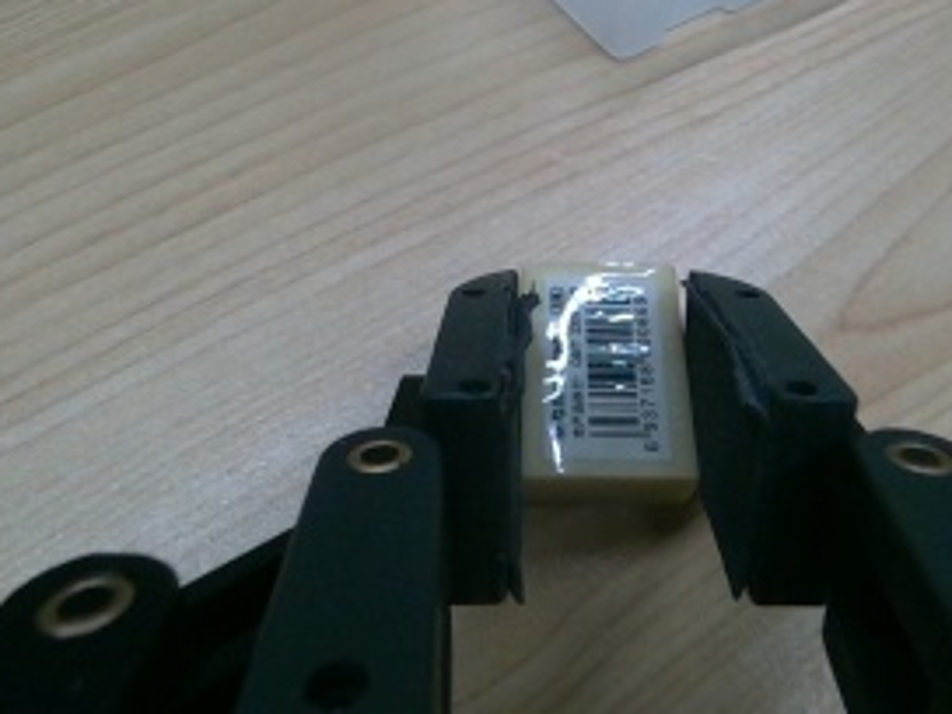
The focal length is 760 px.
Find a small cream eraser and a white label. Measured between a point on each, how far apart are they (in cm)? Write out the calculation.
Small cream eraser: at (607, 414), depth ≈ 9.0 cm
White label: at (603, 330), depth ≈ 9.7 cm
Gap in the image plane ≈ 1.0 cm
Depth gap = 9.7 − 9.0 = 0.7 cm
Distance = √(gap in the image plane² + depth gap²) = √(1.0² + 0.7²) = 1.2 cm
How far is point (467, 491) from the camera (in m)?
0.077
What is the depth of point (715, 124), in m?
0.143
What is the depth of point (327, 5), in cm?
16.1
